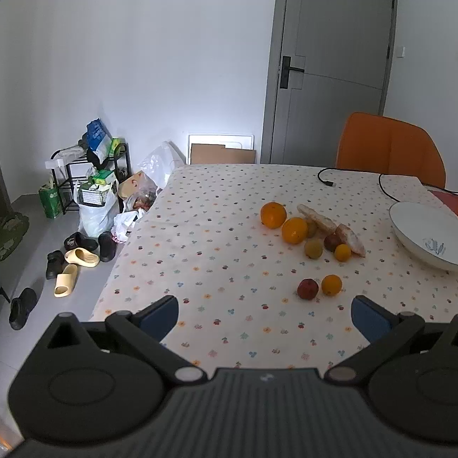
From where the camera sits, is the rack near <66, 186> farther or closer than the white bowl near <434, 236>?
farther
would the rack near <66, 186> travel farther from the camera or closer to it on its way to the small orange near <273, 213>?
closer
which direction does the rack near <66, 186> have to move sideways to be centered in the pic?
right
